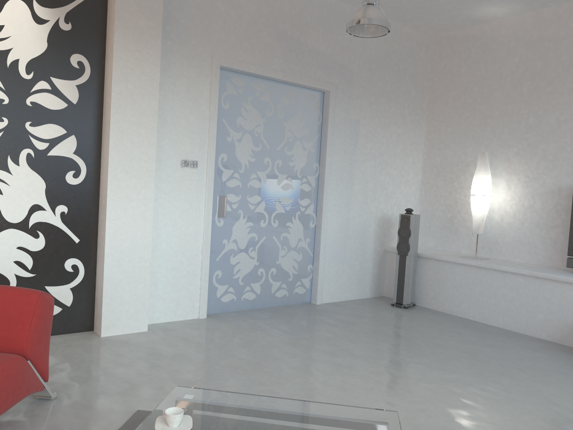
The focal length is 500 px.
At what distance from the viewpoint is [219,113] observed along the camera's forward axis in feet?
16.2

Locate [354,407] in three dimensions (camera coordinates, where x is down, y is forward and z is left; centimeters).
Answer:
(92, 237, -32)

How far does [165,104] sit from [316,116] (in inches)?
74.3

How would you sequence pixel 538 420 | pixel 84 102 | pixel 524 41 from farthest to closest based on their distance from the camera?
1. pixel 524 41
2. pixel 84 102
3. pixel 538 420

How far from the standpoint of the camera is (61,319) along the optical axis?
4.11 meters

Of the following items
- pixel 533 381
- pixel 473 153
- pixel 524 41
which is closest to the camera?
pixel 533 381

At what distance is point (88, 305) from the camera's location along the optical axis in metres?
4.23

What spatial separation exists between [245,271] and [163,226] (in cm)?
110

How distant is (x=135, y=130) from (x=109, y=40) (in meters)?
0.75

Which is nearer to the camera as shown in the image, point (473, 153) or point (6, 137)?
point (6, 137)

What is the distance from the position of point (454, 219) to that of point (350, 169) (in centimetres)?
158

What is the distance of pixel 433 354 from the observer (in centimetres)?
419

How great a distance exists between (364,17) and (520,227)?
124 inches

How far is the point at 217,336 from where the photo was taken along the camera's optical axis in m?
4.32

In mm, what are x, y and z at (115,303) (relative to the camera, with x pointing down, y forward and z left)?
(739, 4163, 1434)

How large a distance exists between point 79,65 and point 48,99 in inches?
15.2

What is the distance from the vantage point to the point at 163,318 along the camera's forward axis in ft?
15.3

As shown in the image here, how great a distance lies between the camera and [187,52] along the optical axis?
460 cm

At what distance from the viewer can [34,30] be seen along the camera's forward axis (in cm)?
382

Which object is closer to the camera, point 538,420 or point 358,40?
point 538,420

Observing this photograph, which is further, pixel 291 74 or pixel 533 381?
pixel 291 74

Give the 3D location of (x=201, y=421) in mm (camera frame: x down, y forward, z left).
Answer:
(888, 2136, 365)

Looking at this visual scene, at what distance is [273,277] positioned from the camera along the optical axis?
18.1 feet
